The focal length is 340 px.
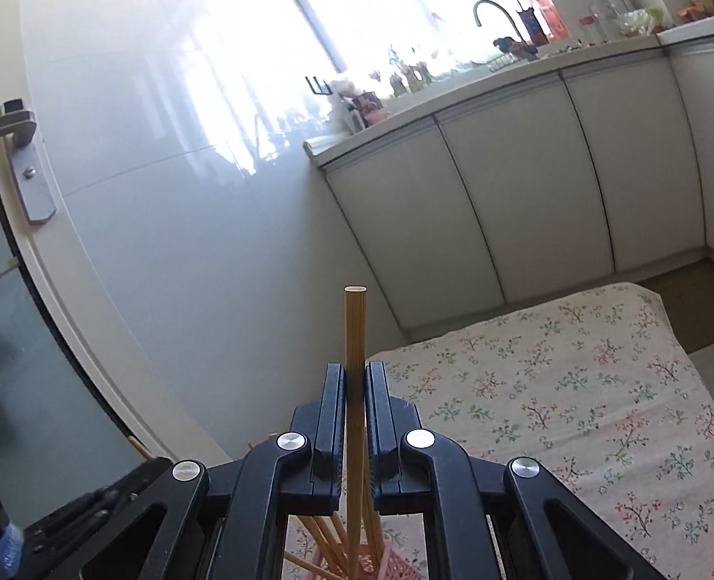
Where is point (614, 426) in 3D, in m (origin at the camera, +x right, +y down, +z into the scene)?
(0.316, 0.168, 0.305)

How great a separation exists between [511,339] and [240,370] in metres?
0.501

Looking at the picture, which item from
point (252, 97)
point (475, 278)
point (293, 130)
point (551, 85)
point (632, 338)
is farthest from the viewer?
point (475, 278)

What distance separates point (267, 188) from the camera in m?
0.815

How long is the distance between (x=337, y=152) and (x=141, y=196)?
25.46 inches

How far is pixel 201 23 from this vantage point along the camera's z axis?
691mm

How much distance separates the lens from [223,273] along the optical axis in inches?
25.15

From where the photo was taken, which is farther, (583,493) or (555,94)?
(555,94)

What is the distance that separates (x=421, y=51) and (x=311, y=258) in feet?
3.703

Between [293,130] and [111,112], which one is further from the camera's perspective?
[293,130]

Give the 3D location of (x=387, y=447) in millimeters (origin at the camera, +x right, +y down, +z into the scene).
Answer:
(8, 41, 82)

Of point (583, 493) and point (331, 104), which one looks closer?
point (583, 493)

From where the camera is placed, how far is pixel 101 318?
304 mm

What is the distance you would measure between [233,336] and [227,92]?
63.4 centimetres

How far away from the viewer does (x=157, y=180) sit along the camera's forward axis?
0.538 meters

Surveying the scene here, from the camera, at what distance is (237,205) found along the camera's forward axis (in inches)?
27.99

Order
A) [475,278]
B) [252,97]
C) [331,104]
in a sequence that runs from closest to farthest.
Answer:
[252,97] → [475,278] → [331,104]

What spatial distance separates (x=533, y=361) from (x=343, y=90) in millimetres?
1382

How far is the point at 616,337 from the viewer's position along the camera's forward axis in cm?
41.4

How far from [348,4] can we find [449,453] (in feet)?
6.189

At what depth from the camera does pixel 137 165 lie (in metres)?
0.502

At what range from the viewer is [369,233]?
1111 mm

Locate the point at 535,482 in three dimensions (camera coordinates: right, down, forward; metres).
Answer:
(0.041, 0.045, 0.062)
